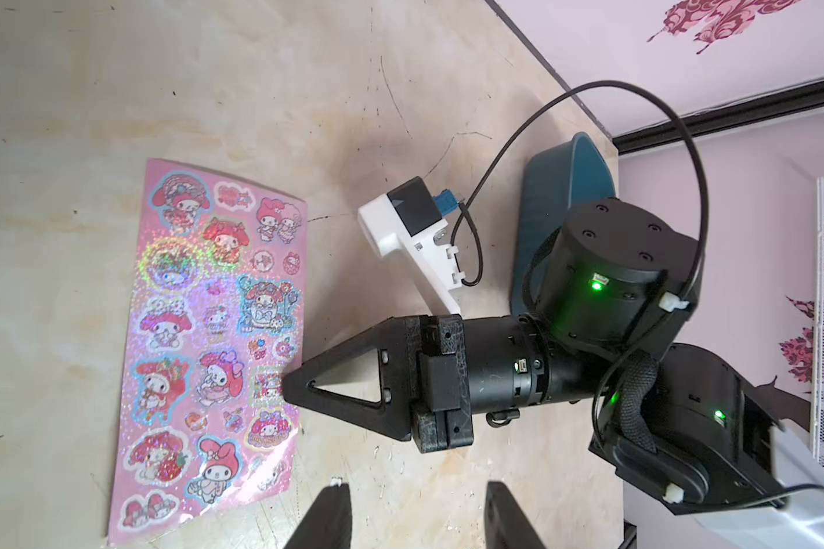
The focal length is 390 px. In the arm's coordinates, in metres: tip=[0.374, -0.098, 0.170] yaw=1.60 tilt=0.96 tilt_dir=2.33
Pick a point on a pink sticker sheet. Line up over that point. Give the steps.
Pink sticker sheet: at (209, 425)
Where the gripper would land: (195, 416)
Error right in the image ≈ 0.008 m
Error up in the image ≈ -0.005 m
Image right, in the arm's axes = (cos(yaw), sin(yaw)) = (cos(1.60), sin(1.60)) = (-0.029, 1.000)
Image up, in the arm's axes = (-sin(yaw), cos(yaw)) = (-1.000, -0.029)
Move = error right × image right + error up × image up = 0.008 × (-0.029, 1.000) + (-0.005) × (-1.000, -0.029) = (0.005, 0.008) m
New position = tip + move = (0.374, -0.098) + (0.005, 0.008) = (0.379, -0.090) m
Length of the move = √(0.005² + 0.008²) = 0.009 m
Lined up before moving (within 0.02 m)? 0.009 < 0.02, so yes
